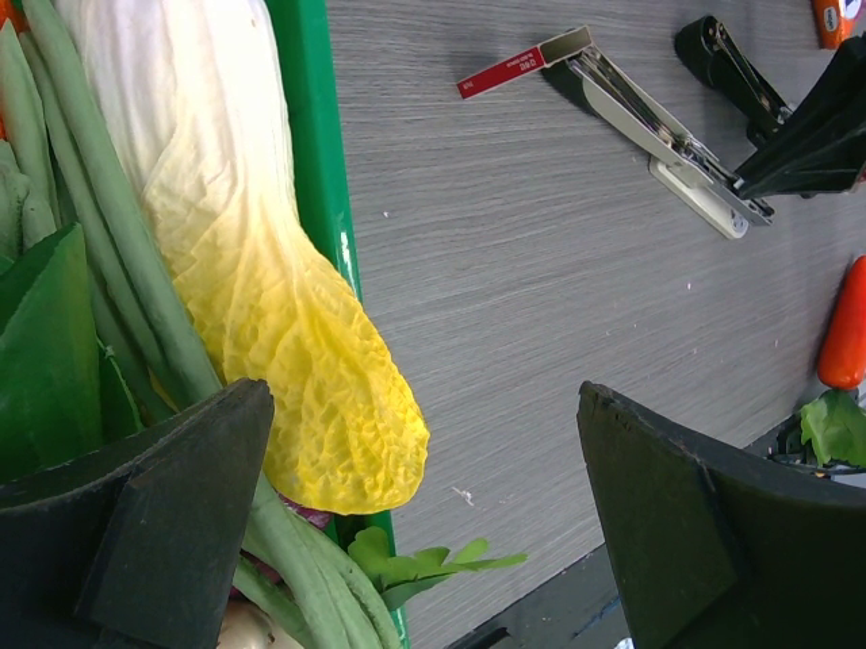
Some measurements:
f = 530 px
> Along the line the hand is pointing, how far ahead of the fingertips does the red label seen at (528, 61) lie (inches)?
Roughly 7.6 in
> How far am I from the green tray seen at (299, 20), measured at the fingertips (inches)?
Roughly 6.1 in
> Should you shift left or right to be lined up with the red label seen at (528, 61)?
Right
